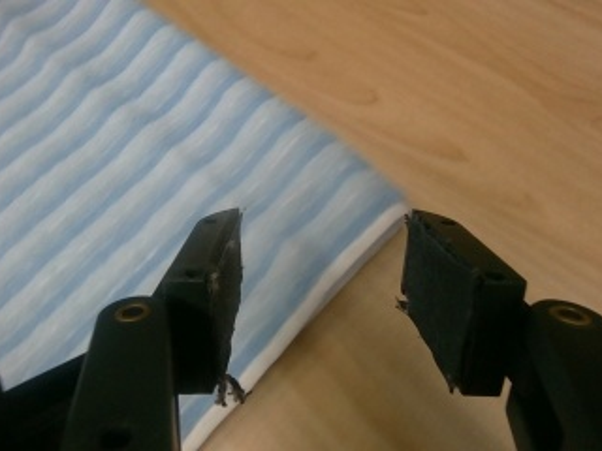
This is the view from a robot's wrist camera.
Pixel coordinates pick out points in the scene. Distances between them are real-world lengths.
(1) Pixel 444,284 to pixel 301,124, how far?
Solution: ~133 mm.
(2) Pixel 493,339 to pixel 95,145, how far?
Solution: ~195 mm.
(3) Pixel 85,269 to pixel 377,186, how far?
Solution: ~134 mm.
(4) Which sits in front relative to the camera, pixel 95,145 or pixel 493,339?
Solution: Pixel 493,339.
